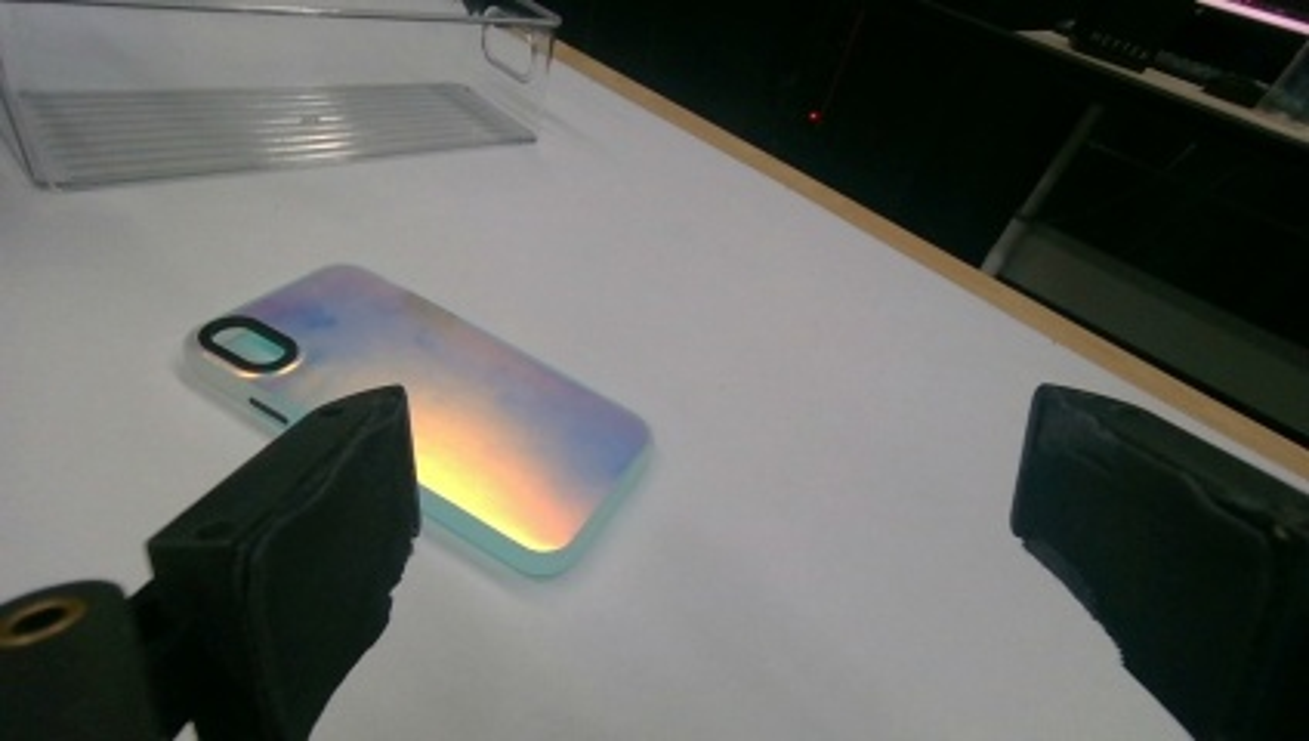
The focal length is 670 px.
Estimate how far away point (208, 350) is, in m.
0.210
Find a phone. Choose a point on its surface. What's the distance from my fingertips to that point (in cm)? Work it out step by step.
Where the fingertips would meet: at (706, 409), depth ≈ 11.2 cm
Phone: at (433, 402), depth ≈ 21.7 cm
Ahead = object depth - fingertip depth = 21.7 - 11.2 = 10.5 cm
Right of the fingertips ≈ -8.0 cm
Down from the fingertips ≈ 0.4 cm
Distance = sqrt(ahead^2 + right^2 + down^2) = sqrt(10.5^2 + (-8.0)^2 + 0.4^2) = 13.2 cm
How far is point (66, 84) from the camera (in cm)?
31.8
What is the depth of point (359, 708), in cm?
15.4
